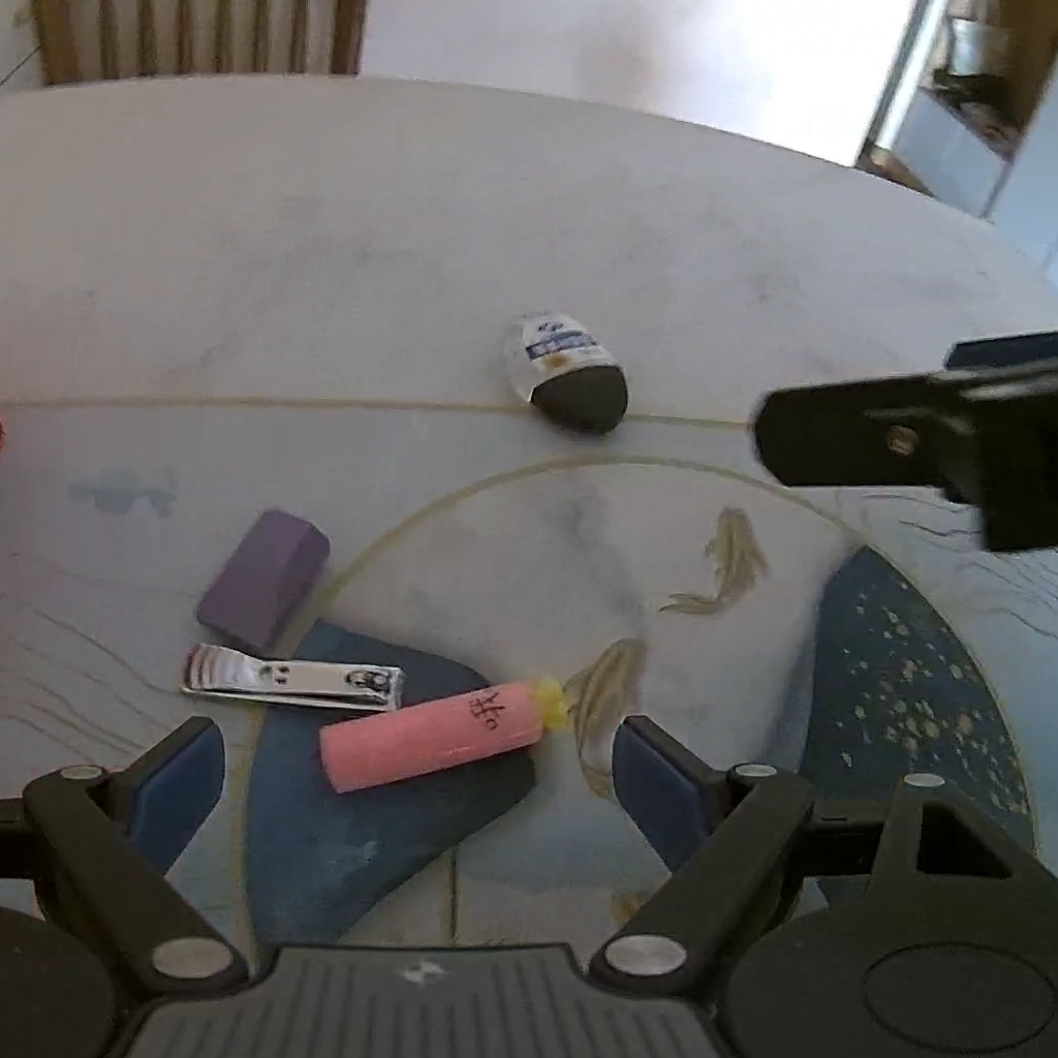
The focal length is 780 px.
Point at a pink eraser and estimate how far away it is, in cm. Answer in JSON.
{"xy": [418, 740], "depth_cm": 17.7}
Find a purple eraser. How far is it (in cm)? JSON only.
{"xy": [263, 581], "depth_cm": 19.8}
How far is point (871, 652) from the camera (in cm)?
21.7
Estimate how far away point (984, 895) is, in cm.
5.7
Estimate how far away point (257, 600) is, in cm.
19.5
